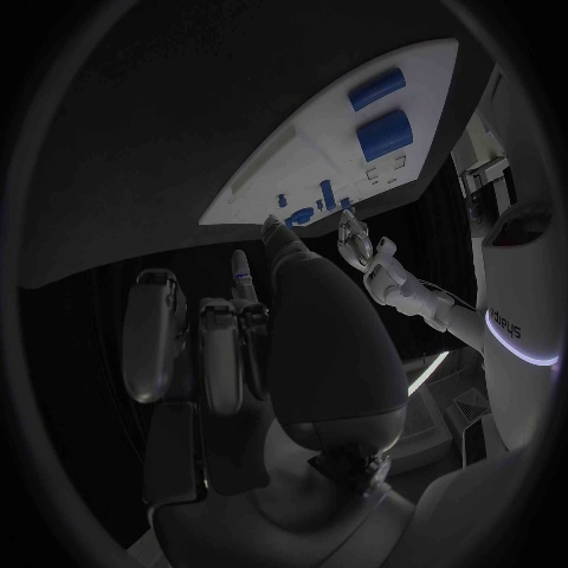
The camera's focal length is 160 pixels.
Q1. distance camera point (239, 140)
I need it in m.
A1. 0.138

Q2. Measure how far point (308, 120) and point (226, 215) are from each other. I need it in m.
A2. 0.204

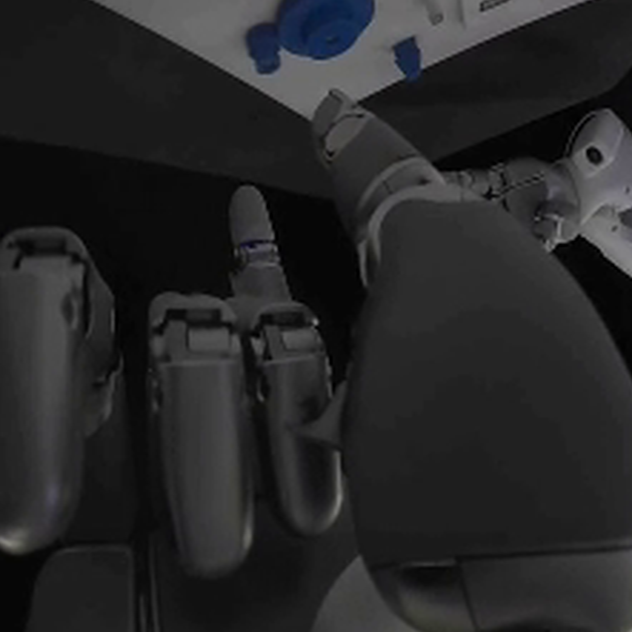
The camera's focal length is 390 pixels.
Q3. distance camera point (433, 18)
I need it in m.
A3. 0.213

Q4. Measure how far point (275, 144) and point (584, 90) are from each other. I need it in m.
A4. 0.505

